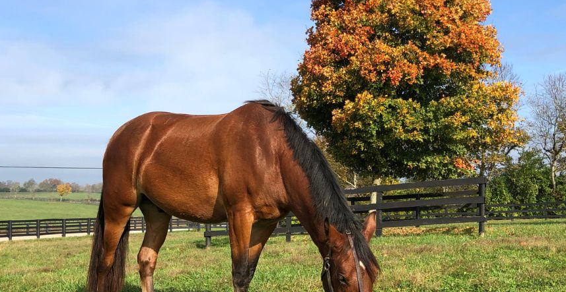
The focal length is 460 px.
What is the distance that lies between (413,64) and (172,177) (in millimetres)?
11219

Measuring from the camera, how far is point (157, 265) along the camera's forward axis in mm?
9177

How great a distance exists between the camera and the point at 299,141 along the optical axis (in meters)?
4.04

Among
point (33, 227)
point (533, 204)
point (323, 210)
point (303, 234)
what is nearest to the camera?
point (323, 210)

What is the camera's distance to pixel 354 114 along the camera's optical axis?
1447 cm

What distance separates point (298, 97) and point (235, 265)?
508 inches

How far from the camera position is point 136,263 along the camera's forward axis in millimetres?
9809

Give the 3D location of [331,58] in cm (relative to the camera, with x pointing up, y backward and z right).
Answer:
(286, -1519, 159)

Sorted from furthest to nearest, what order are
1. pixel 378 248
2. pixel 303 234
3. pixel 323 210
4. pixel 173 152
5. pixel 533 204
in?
pixel 533 204, pixel 303 234, pixel 378 248, pixel 173 152, pixel 323 210

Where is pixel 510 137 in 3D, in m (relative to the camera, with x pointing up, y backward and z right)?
(0.29, -15.19, 7.58)

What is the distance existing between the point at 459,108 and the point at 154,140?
1167 cm

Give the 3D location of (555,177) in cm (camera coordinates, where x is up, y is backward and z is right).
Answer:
(-193, -2758, 1656)

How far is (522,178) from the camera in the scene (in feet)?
83.1

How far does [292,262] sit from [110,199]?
3.87m

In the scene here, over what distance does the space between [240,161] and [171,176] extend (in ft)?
2.82

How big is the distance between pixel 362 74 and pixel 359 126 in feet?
5.28

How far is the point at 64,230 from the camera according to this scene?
28.3 metres

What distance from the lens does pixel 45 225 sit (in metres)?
28.6

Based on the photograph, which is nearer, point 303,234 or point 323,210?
point 323,210

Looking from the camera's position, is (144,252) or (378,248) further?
(378,248)

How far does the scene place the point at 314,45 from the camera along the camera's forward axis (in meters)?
16.8

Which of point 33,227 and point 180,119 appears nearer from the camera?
point 180,119

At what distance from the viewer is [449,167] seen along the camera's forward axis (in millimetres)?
15326
